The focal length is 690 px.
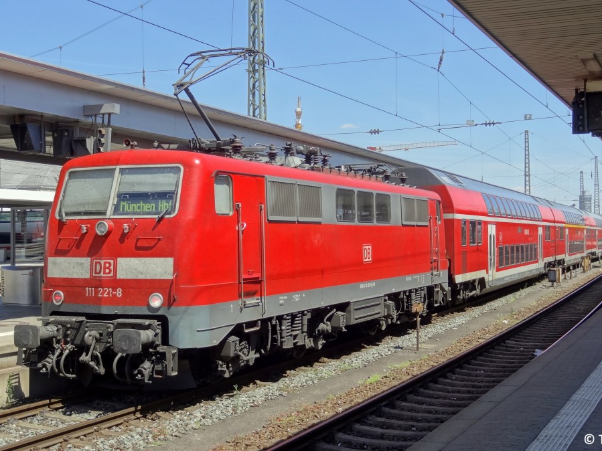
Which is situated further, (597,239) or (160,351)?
(597,239)

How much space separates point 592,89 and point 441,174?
8062 millimetres

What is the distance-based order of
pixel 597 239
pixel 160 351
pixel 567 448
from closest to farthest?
pixel 567 448, pixel 160 351, pixel 597 239

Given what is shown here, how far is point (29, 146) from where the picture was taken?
13.9 m

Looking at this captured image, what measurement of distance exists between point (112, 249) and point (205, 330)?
167cm

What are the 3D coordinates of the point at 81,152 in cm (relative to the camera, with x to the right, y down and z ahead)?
(-476, -159, 1501)

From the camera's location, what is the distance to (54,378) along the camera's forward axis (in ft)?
34.7

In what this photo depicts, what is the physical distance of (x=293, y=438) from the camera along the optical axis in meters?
7.30

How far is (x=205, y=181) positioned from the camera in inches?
359

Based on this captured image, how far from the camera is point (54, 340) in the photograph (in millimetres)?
9142

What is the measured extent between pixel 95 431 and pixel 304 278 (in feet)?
13.8

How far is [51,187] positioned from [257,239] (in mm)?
35904

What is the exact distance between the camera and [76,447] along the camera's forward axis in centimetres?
771

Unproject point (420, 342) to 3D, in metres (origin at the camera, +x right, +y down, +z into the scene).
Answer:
(2.64, 2.58, 15.09)

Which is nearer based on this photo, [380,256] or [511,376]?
[511,376]

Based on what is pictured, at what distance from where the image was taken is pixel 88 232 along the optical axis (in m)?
9.42

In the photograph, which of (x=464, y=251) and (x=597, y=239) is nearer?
(x=464, y=251)

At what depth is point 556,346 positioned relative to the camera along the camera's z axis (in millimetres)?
12716

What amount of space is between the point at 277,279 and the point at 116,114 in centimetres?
606

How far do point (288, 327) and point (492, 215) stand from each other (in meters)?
14.0

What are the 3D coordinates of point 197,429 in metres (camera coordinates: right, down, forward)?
(-1.27, 2.52, 8.52)

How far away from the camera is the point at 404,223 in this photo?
15108mm

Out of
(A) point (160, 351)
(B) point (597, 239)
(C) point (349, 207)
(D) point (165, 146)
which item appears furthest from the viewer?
(B) point (597, 239)
